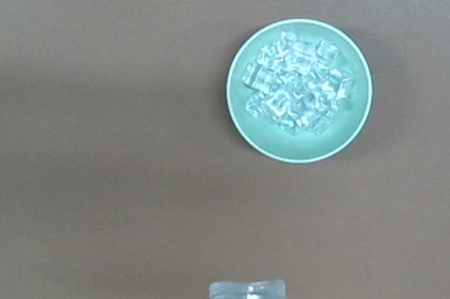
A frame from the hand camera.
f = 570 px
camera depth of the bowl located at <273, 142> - 55.5 centimetres
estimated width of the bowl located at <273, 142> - 13.7 centimetres
